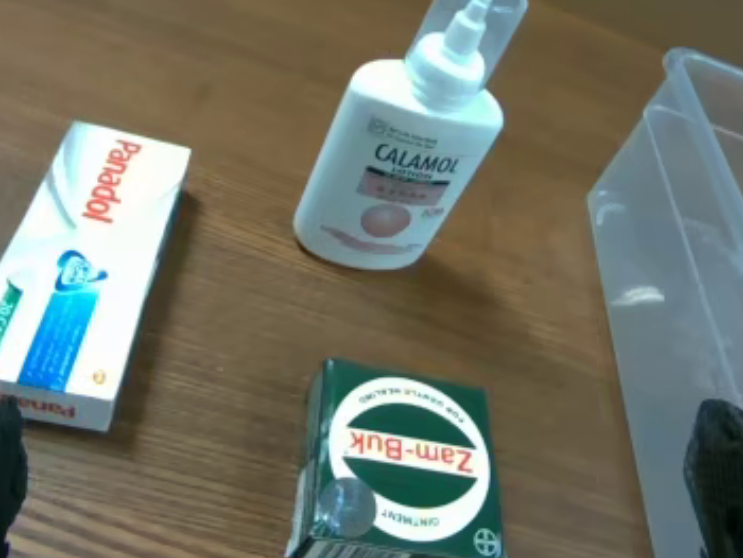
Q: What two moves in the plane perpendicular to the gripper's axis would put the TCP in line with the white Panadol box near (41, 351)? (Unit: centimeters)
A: Aligning the claw with the white Panadol box near (41, 351) in the gripper's own frame takes 9.9 centimeters left and 6.6 centimeters down.
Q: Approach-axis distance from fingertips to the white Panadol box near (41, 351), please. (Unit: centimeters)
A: The gripper's remaining advance to be level with the white Panadol box near (41, 351) is 9.9 centimeters.
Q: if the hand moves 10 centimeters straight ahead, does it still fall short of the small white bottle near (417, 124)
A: yes
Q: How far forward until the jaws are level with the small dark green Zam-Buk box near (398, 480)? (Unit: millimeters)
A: The remaining forward travel before the fingers are even with the small dark green Zam-Buk box near (398, 480) is 86 millimeters.
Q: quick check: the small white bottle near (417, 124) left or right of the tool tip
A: Compared with the jaws, the small white bottle near (417, 124) is off to the right.
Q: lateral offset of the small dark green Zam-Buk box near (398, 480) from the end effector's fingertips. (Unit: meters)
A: For the fingers to line up with the small dark green Zam-Buk box near (398, 480), the hand should shift 0.013 meters right.
